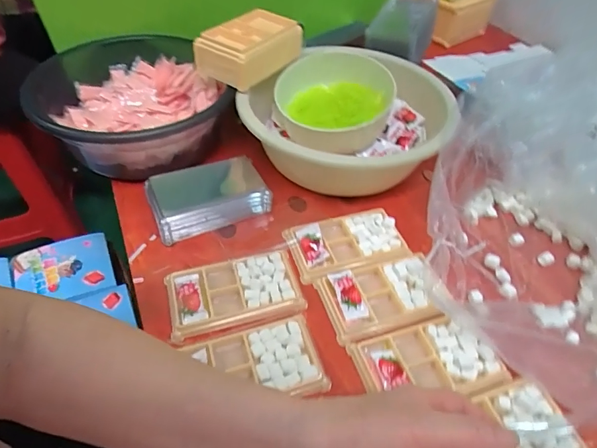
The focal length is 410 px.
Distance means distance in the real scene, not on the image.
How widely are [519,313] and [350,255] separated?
0.185 m

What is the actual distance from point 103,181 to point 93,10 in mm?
1021

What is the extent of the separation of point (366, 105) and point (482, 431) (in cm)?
45.0

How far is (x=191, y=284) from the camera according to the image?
0.438 meters

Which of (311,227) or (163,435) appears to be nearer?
(163,435)

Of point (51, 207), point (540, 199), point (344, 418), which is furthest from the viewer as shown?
point (51, 207)

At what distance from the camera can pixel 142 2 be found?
0.548 meters

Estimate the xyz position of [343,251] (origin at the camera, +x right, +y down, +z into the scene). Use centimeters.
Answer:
(5.3, 3.3, 48.7)

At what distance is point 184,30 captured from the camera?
0.605 metres

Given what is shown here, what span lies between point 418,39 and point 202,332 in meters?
0.617

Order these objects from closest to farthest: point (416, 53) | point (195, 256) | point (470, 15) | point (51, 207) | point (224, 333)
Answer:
point (224, 333) → point (195, 256) → point (416, 53) → point (470, 15) → point (51, 207)

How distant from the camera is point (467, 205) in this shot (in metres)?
0.527

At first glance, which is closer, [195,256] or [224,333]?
[224,333]

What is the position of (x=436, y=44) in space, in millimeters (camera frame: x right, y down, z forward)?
(285, -372, 855)

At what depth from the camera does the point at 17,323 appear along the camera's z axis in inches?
10.58

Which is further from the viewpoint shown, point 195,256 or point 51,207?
point 51,207

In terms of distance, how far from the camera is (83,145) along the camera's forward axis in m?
0.506

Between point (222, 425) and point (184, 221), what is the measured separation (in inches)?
11.51

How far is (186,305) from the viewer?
0.420 meters

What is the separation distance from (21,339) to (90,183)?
4.644 ft

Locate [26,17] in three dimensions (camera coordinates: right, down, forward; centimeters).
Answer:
(-77.8, -59.1, 118.5)

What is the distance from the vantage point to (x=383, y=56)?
0.626m

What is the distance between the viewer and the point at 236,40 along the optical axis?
53.1 centimetres
